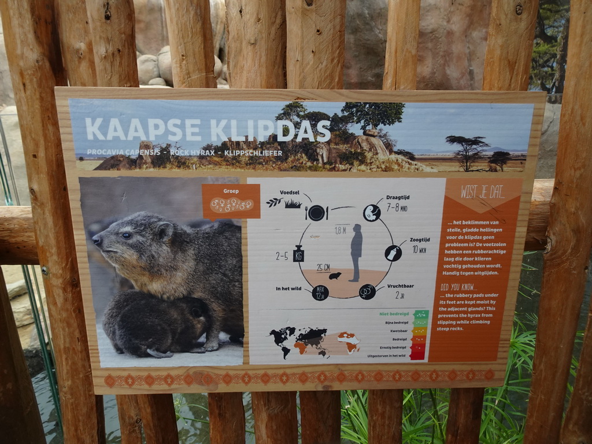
### So how long's the sign board wooden frame in cm?
Approx. 56.0 cm.

### Depth of the sign board wooden frame from the viewer in cm?
Approx. 67.5 cm.

